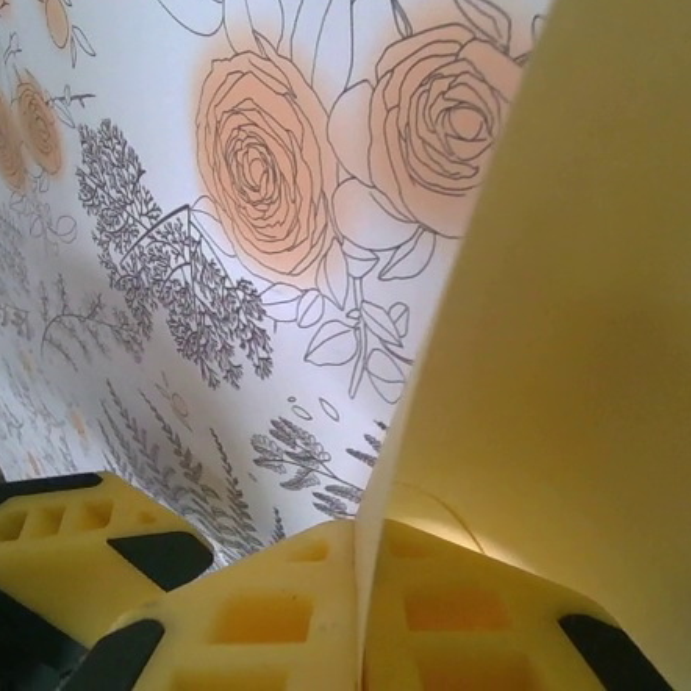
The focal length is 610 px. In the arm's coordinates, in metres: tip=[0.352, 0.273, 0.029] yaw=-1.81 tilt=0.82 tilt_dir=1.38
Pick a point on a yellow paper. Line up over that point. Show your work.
Yellow paper: at (626, 418)
Spot straight below the gripper: (432, 491)
Offset right in the picture ≈ 0.028 m
Offset up in the picture ≈ 0.029 m
Picture right, in the arm's axes = (cos(yaw), sin(yaw)) = (cos(-1.81), sin(-1.81)) = (-0.237, -0.972)
Picture up, in the arm's axes = (-sin(yaw), cos(yaw)) = (0.972, -0.237)
Move = offset right × picture right + offset up × picture up = 0.028 × (-0.237, -0.972) + 0.029 × (0.972, -0.237) = (0.022, -0.034) m
Target = tip + move = (0.352, 0.273) + (0.022, -0.034) = (0.374, 0.239) m
Distance to move = √(0.022² + (-0.034)²) = 0.040 m
Lined up to begin with (within 0.02 m)? 0.040 ≥ 0.02, so no
